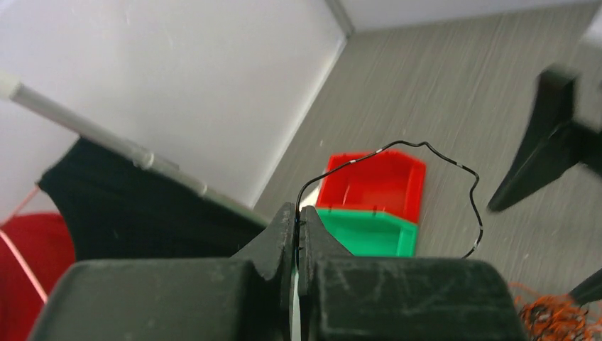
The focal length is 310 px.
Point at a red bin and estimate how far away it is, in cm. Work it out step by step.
Location: (377, 185)
Endpoints: (332, 174), (422, 190)
Apparent size = √((422 − 332)² + (190 − 174)²) = 91 px
Real size ≈ 18.0 cm
Depth = focal length × real size / apparent size = 310 × 18.0 / 91 = 61.3 cm
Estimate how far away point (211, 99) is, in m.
0.692
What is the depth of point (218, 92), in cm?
70.0
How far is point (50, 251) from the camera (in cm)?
35.8
